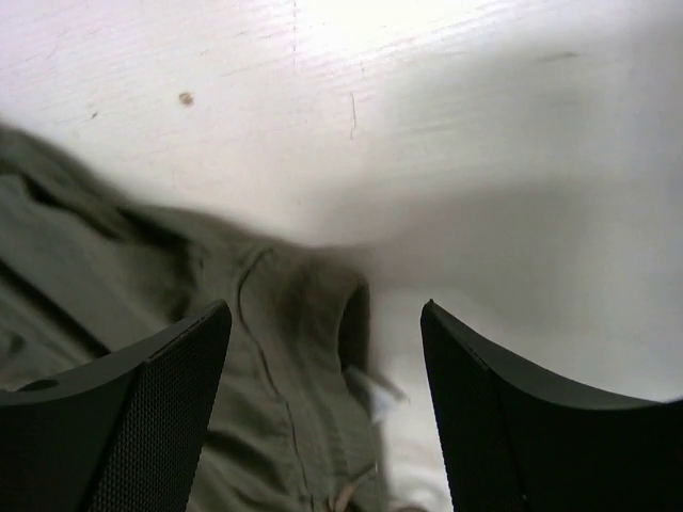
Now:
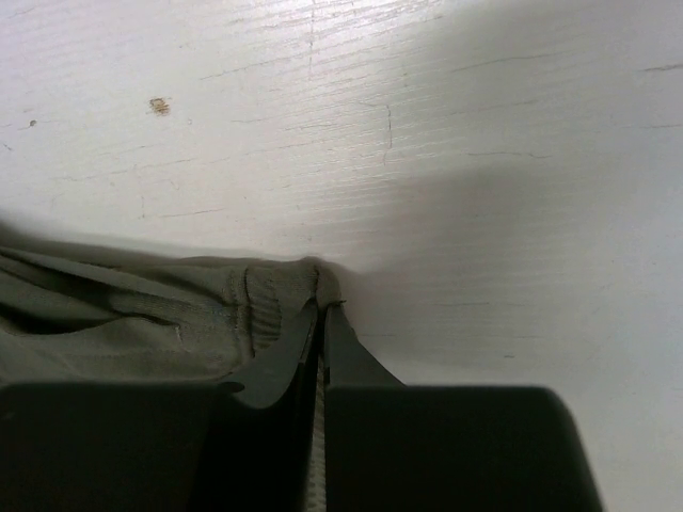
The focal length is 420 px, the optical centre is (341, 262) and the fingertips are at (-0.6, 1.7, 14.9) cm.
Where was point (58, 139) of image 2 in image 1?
[113, 126]
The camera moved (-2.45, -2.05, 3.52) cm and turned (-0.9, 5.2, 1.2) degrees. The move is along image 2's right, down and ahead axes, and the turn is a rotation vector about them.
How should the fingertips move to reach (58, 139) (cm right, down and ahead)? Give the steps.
Match in image 1: (113, 126)
Lens distortion: small
Without the rotation = (113, 126) rotated by (0.9, -5.2, -1.2) degrees = (56, 116)
Shift in y = 116 - 139 = -23 px
Pixels from centre = 116 - 262 = -146 px
Depth = (focal length × move down - pixels from centre × move ahead) / shift = (420 × (-2.05) - (-146) × 3.52) / (-23) = (-861 - (-513.92)) / (-23) = -347.08 / (-23) = 15.1 cm
Right of the camera ≈ -10.4 cm
Down from the camera ≈ -4.5 cm
From the fingertips = (right, down, depth) - fingertips = (-10.4, -4.5, 15.1) - (-0.6, 1.7, 14.9) = (-9.8, -6.2, 0.2) cm
Is that point where the fingertips would close? no
